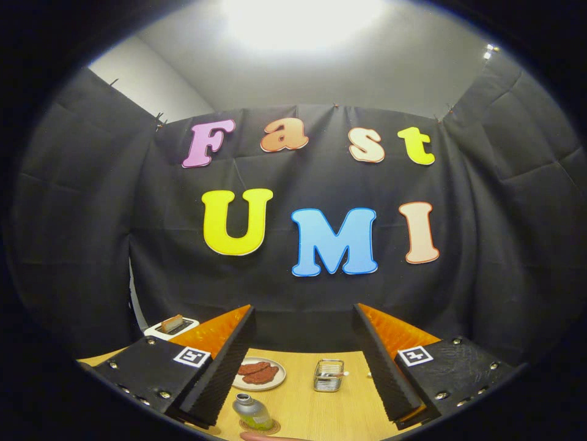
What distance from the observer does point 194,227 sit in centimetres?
79.8

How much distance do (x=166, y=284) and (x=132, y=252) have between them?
0.31 metres

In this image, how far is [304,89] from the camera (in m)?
1.76

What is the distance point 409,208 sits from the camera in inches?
28.98

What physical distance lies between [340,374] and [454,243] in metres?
0.76

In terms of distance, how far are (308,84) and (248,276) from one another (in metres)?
2.18

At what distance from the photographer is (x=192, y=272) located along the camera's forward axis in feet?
2.48

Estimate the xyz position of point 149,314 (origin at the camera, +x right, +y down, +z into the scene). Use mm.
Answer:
(-761, 544, 725)

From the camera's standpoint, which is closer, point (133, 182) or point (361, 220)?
point (361, 220)

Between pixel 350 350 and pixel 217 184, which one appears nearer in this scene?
pixel 350 350

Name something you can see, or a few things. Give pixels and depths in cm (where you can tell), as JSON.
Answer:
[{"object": "table", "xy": [302, 410]}, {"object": "coaster", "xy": [274, 427]}, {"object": "plate", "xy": [278, 377], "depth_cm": 38.7}]

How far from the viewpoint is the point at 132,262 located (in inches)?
30.95

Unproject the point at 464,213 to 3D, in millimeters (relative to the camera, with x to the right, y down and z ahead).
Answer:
(785, -49, 675)

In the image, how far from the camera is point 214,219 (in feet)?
2.60

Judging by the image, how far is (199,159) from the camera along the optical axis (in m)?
0.89

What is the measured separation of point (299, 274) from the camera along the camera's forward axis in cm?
71.6

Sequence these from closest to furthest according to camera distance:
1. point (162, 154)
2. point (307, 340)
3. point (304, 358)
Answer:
1. point (304, 358)
2. point (307, 340)
3. point (162, 154)

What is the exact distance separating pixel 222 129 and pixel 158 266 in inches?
33.77
